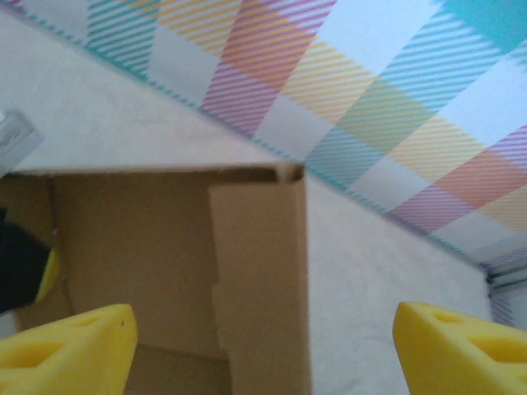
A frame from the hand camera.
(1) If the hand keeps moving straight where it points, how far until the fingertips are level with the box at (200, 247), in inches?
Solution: ~4.2 inches
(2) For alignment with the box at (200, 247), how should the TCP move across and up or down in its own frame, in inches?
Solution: 1.6 inches left, then 1.9 inches down
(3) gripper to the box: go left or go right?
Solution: left
